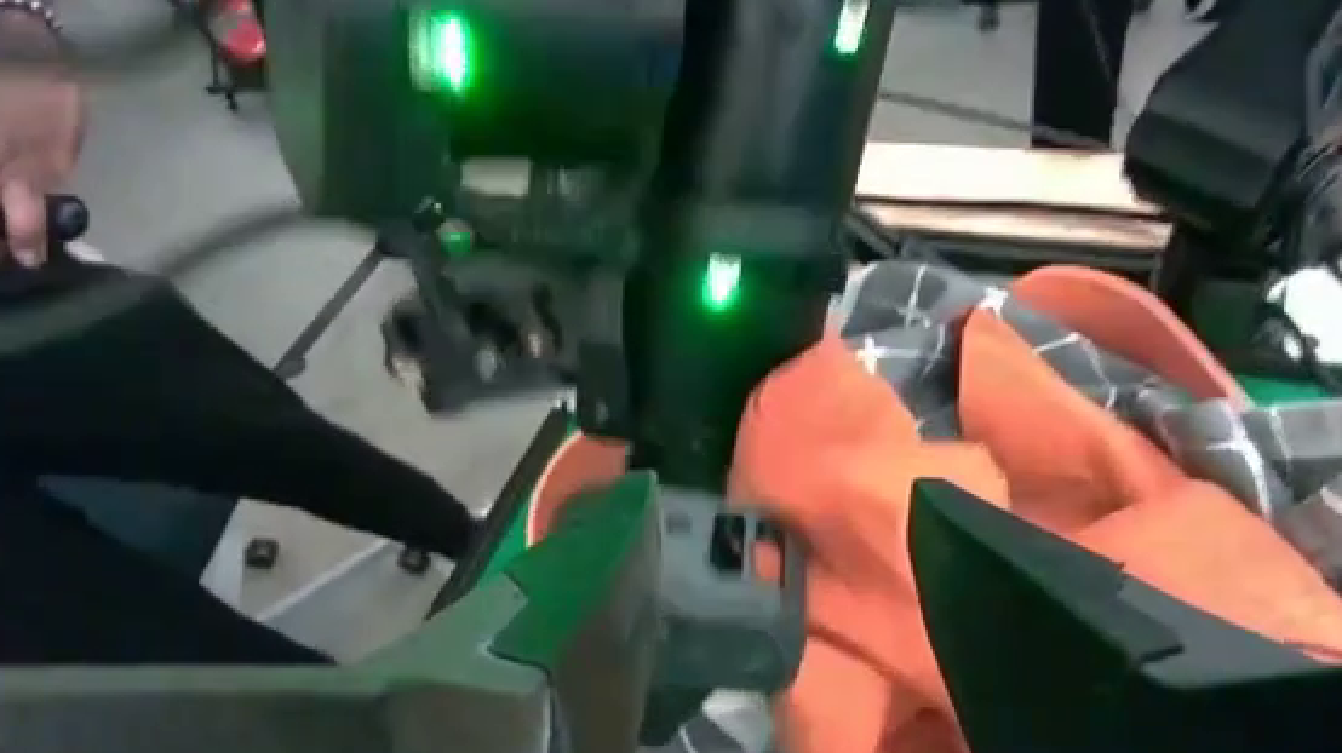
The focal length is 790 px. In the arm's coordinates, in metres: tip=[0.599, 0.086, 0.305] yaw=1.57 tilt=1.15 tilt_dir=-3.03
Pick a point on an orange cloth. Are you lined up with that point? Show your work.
Orange cloth: pixel (834, 456)
Where the gripper would land if lowered straight down: (853, 712)
Error right in the image: about 0.004 m
Error up in the image: about 0.046 m
Image right, in the arm's axes = (cos(yaw), sin(yaw)) = (cos(1.57), sin(1.57)) = (0.001, 1.000)
Image up, in the arm's axes = (-sin(yaw), cos(yaw)) = (-1.000, 0.001)
Move = error right * image right + error up * image up = 0.004 * (0.001, 1.000) + 0.046 * (-1.000, 0.001) = (-0.046, 0.004) m
Target = tip + move = (0.599, 0.086) + (-0.046, 0.004) = (0.553, 0.090) m
Distance to move = sqrt((-0.046)^2 + 0.004^2) = 0.046 m
Lined up (within 0.02 m)? 0.046 >= 0.02, so no
